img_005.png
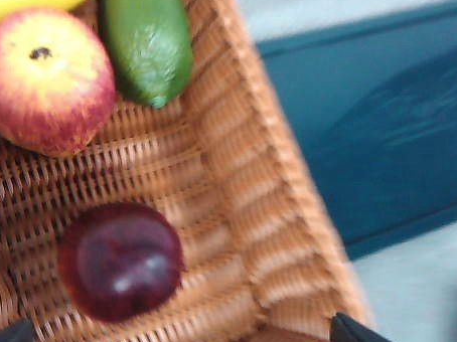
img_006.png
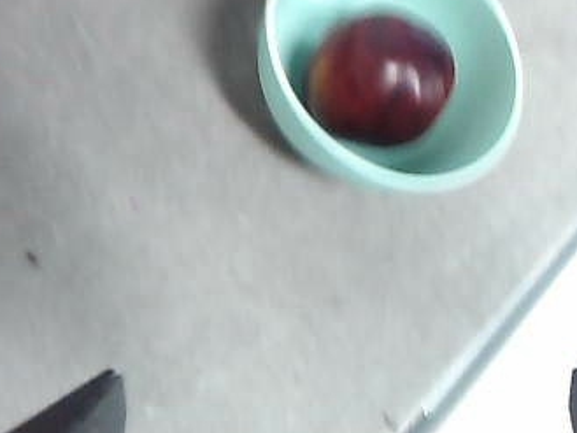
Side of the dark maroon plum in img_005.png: left.
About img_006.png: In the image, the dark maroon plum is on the right.
